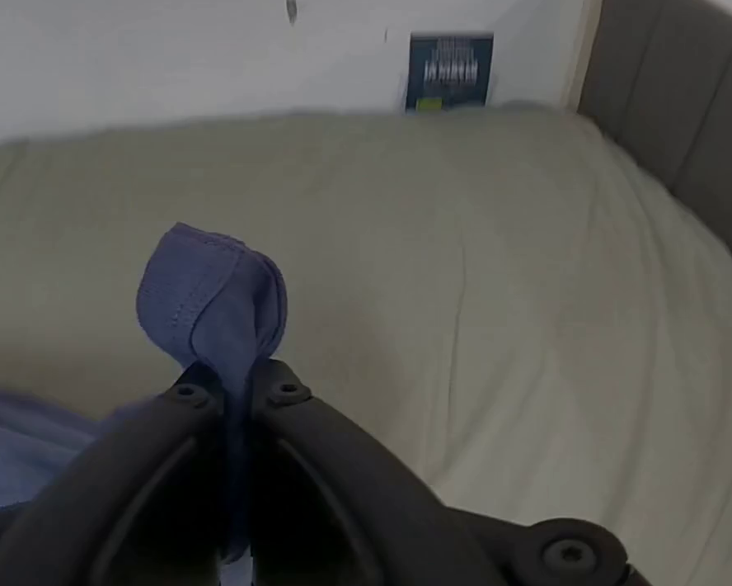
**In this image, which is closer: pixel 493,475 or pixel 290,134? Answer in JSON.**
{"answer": "pixel 493,475"}

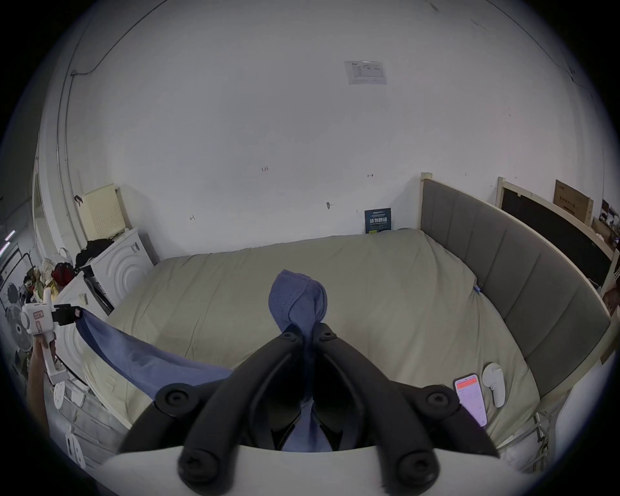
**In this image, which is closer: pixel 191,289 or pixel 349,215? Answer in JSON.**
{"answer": "pixel 191,289"}

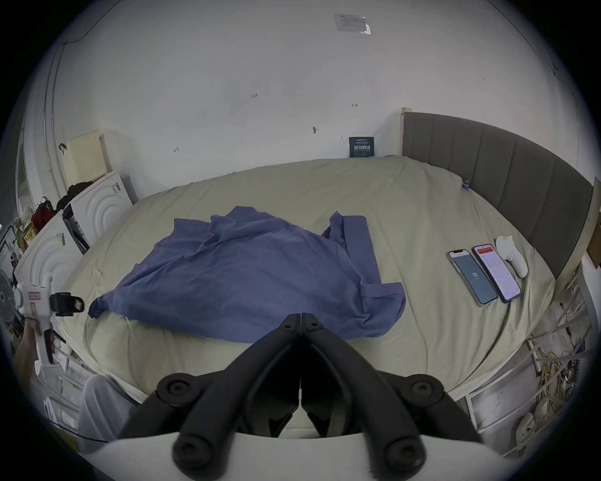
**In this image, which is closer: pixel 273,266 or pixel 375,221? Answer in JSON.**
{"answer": "pixel 273,266"}

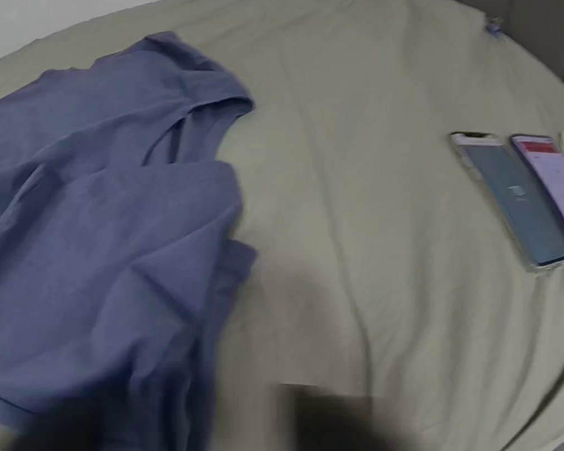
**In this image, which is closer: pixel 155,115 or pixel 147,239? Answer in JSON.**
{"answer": "pixel 147,239"}

